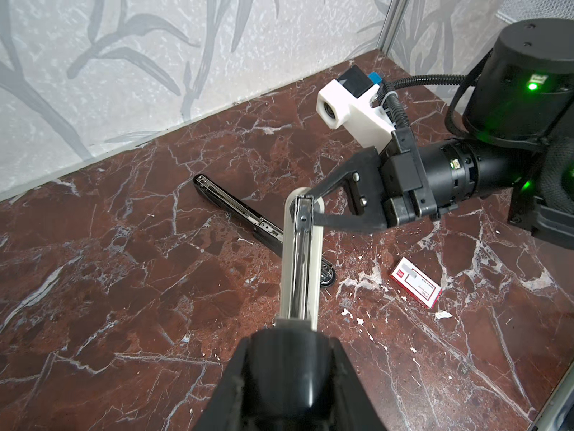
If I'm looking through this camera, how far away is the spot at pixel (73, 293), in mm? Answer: 360 mm
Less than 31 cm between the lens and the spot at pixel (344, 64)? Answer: Nope
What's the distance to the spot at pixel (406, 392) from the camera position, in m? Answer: 0.323 m
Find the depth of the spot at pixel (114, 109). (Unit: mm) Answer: 455 mm
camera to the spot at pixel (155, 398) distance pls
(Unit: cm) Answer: 30.9 cm
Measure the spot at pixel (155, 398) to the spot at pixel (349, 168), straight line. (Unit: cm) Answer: 35.1 cm
